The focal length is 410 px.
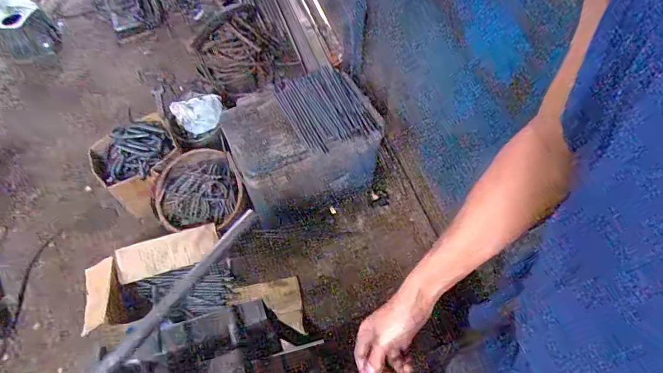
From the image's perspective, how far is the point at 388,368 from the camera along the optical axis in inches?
21.17

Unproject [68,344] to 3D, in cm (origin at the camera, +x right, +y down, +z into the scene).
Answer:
(-83.4, 50.1, 130.5)

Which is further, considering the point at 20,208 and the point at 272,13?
the point at 272,13

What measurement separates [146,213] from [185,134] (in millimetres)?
343

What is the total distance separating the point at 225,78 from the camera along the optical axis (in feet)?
6.589

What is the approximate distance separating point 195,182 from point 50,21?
1355 mm

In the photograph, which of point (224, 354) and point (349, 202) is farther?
point (349, 202)

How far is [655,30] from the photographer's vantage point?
8.42 inches

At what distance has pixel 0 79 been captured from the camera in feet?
4.614

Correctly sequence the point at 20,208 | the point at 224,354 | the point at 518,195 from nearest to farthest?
1. the point at 518,195
2. the point at 224,354
3. the point at 20,208

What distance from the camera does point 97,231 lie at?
1.530m

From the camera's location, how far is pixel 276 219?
1.411 meters

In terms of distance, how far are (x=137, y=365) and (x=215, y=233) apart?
2.945 feet

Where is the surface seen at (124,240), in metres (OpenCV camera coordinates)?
(-0.795, 0.206, 1.582)

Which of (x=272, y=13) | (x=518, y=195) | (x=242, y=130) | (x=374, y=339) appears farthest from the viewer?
(x=272, y=13)

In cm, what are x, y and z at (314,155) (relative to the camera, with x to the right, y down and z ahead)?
(-5.3, -9.7, 129.7)

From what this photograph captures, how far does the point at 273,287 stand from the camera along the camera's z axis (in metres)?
1.415

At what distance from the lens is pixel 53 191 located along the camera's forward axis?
1427mm

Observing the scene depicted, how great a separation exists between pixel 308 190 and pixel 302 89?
1.128 feet

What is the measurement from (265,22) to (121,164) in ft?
3.119

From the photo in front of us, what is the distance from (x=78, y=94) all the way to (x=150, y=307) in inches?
29.33

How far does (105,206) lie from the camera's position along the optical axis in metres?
1.525
